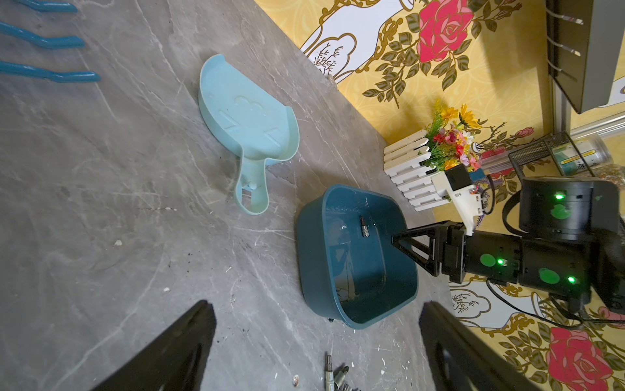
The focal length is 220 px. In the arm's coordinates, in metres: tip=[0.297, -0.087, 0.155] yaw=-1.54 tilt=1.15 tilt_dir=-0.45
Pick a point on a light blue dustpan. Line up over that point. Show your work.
Light blue dustpan: at (249, 118)
Spot straight below the gripper: (189, 311)
Offset right in the picture ≈ 0.024 m
Offset up in the picture ≈ 0.221 m
Picture right, in the arm's axes = (cos(yaw), sin(yaw)) = (cos(-1.54), sin(-1.54)) = (0.031, -1.000)
Picture up, in the arm's axes = (-sin(yaw), cos(yaw)) = (1.000, 0.031)
Move = offset right * picture right + offset up * picture up = 0.024 * (0.031, -1.000) + 0.221 * (1.000, 0.031) = (0.222, -0.017) m
New position = tip + move = (0.297, -0.087) + (0.222, -0.017) = (0.519, -0.104) m
Length of the move = sqrt(0.222^2 + (-0.017)^2) = 0.223 m
Lined up already (within 0.02 m)? 0.223 >= 0.02, so no
